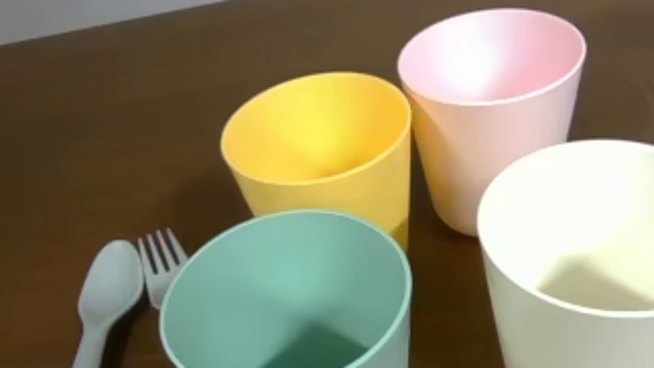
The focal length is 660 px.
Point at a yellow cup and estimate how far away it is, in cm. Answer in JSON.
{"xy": [317, 135], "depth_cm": 29.9}
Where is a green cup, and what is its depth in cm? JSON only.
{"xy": [285, 308], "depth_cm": 25.0}
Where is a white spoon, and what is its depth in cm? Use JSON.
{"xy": [114, 281], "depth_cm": 33.2}
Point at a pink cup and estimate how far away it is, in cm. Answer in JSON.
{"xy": [488, 66], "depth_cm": 31.0}
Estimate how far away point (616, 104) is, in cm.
37.0
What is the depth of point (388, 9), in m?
0.506
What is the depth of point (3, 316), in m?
0.346
